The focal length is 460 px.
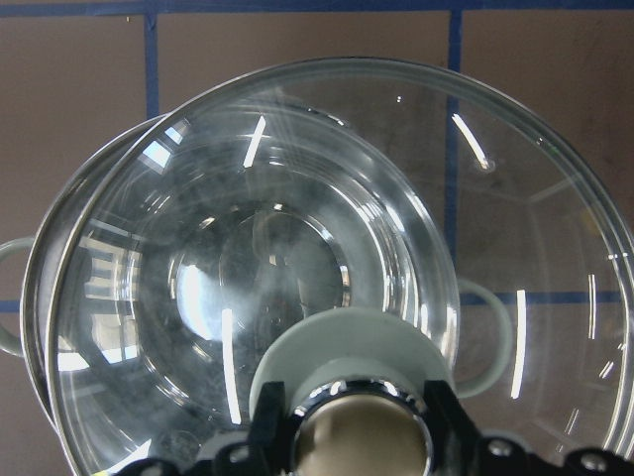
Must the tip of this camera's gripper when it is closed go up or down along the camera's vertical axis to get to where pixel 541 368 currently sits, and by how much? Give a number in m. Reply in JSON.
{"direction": "down", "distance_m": 0.049}

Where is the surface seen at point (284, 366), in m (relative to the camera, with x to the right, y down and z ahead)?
(-0.013, 0.044, 0.153)

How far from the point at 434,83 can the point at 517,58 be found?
0.223 metres

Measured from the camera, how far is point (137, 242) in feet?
0.718

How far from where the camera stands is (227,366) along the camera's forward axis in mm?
257

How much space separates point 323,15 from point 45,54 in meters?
0.222

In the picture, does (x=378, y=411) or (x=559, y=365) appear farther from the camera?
(x=559, y=365)

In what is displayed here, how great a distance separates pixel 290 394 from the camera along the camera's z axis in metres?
0.148

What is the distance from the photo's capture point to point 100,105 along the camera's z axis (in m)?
0.365

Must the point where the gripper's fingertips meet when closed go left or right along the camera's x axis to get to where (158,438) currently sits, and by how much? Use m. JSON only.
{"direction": "left", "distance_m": 0.089}

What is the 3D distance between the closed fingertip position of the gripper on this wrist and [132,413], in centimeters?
11.6

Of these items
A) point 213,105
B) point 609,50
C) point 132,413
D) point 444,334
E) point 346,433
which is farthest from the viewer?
point 609,50

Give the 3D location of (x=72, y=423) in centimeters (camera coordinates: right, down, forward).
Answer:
(-10.4, 7.8, 18.9)

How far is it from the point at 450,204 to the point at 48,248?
28.0cm

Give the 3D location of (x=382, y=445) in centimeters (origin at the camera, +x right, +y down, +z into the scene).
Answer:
(1.7, 5.9, 12.8)

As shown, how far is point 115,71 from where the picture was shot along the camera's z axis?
0.362 metres

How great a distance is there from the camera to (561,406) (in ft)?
1.210

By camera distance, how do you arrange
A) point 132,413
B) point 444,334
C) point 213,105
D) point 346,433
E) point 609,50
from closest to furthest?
point 346,433, point 213,105, point 132,413, point 444,334, point 609,50

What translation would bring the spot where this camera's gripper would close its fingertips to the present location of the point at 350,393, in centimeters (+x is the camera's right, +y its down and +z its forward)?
(-0.3, -1.5, -2.8)

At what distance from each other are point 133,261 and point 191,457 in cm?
10.0

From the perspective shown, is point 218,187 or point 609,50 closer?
point 218,187

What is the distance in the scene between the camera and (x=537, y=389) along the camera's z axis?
372 mm

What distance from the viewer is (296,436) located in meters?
0.130

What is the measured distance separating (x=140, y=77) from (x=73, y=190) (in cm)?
18.1

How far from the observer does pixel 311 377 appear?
0.482ft

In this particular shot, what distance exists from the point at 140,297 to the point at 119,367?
0.034m

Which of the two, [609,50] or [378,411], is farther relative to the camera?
[609,50]
